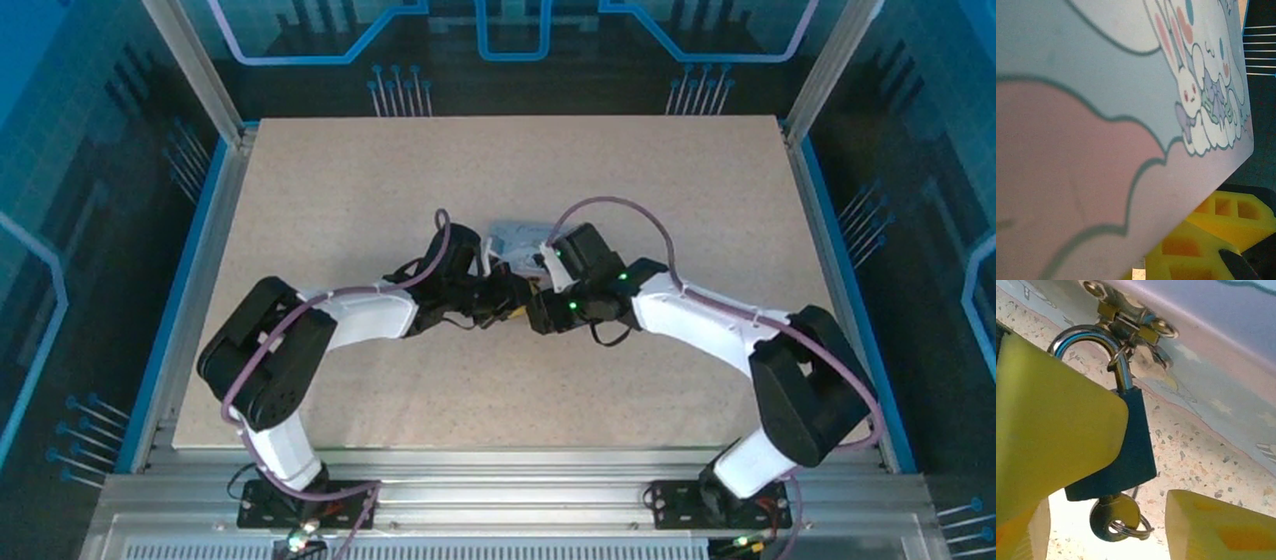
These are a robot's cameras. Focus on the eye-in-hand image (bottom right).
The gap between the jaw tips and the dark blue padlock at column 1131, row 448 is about 2 centimetres.
